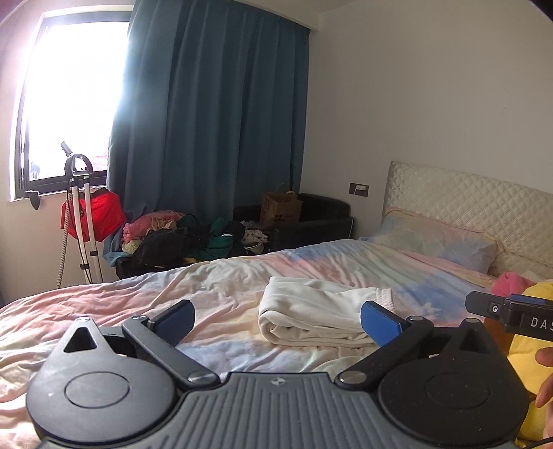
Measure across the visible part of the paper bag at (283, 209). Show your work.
Real span ≈ 32.6 cm
Endpoints: (261, 211), (301, 208)
Span in pixels = √((301 − 261)² + (211 − 208)²) = 40 px
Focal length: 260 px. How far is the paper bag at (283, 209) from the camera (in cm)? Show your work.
Distance from the camera = focal length × real span ÷ span in pixels = 260 × 32.6 ÷ 40 = 211.9 cm
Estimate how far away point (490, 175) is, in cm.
100.0
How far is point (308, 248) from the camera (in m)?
1.124
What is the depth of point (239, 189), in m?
2.013
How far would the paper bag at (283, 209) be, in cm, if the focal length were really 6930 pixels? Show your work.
Distance from the camera = focal length × real span ÷ span in pixels = 6930 × 32.6 ÷ 40 = 5647.9 cm
